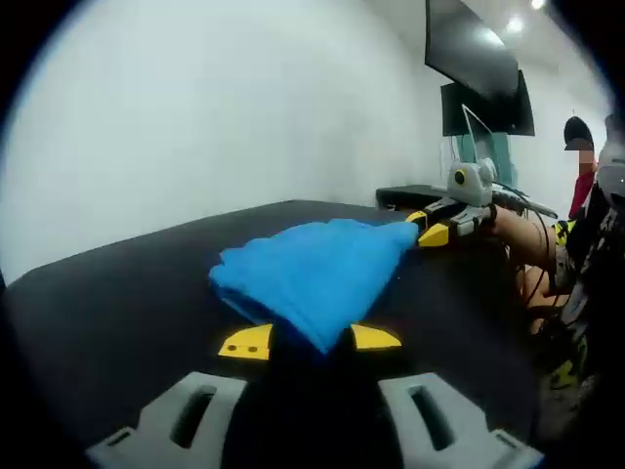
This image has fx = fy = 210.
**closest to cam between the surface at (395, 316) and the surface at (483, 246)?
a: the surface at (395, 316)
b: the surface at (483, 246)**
a: the surface at (395, 316)

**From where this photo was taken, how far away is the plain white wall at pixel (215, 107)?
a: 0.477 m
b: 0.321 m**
a: 0.477 m

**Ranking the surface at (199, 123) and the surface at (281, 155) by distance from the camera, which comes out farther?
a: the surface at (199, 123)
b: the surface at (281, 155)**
b: the surface at (281, 155)

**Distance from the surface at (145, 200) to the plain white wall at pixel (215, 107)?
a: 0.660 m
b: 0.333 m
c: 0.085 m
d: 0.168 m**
b: 0.333 m

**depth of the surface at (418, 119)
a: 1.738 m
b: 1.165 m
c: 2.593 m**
a: 1.738 m

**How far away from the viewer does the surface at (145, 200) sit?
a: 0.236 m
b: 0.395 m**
b: 0.395 m

